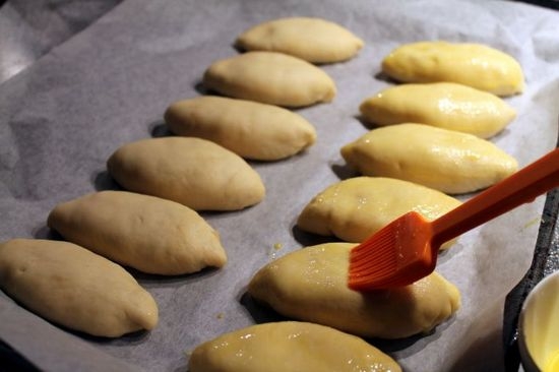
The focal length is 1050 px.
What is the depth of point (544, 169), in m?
0.476
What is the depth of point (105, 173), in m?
0.670
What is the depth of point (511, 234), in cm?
60.1
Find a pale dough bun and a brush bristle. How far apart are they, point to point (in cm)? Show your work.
Pale dough bun: at (346, 306), depth ≈ 54.9 cm
Brush bristle: at (392, 255), depth ≈ 53.2 cm
Gap in the image plane ≈ 3.6 cm
Depth gap = 54.9 - 53.2 = 1.7 cm
Straight-line distance = sqrt(gap in the image plane^2 + depth gap^2) = sqrt(3.6^2 + 1.7^2) = 4.0 cm
